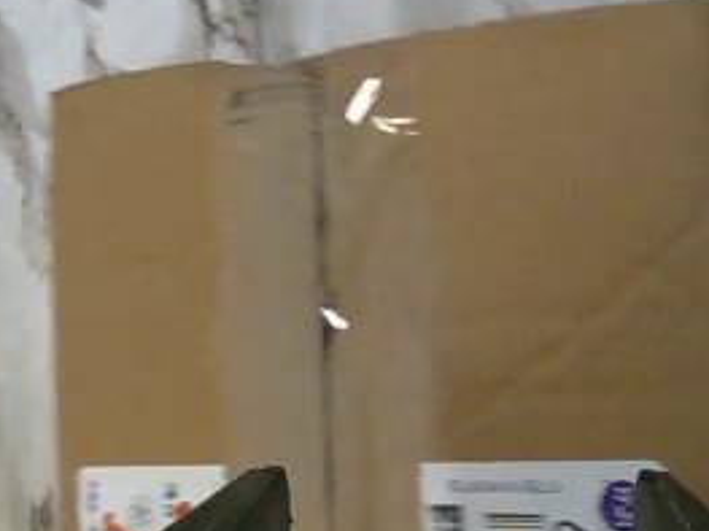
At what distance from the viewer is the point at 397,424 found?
0.18 m

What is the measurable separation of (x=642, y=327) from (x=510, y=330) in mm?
23

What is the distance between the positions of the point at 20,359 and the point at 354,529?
8.95 inches

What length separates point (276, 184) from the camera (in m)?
0.20

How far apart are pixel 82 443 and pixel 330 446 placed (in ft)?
0.21

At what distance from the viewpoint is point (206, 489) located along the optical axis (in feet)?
0.69

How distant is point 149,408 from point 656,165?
0.372 ft

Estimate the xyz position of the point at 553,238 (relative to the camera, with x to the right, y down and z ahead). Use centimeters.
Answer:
(3.3, -0.4, 17.1)

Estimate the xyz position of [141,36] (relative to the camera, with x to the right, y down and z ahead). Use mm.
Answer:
(-67, -73, 359)

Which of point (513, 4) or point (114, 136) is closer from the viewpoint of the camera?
point (114, 136)

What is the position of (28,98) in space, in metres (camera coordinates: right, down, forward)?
(-0.111, -0.056, 0.388)

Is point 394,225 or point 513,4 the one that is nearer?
point 394,225

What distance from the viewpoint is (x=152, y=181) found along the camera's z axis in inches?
8.69

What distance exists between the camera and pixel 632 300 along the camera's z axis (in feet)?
0.54

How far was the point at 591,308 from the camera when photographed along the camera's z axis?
0.17 metres

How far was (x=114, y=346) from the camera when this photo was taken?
0.23 m

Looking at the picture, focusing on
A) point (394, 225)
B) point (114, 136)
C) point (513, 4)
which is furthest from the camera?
point (513, 4)

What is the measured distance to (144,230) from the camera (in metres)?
0.22

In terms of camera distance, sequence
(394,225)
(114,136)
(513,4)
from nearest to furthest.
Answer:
(394,225) < (114,136) < (513,4)

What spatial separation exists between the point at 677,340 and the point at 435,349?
0.140 feet

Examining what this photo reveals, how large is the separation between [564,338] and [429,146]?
0.04 metres

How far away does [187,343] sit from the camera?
21.3cm
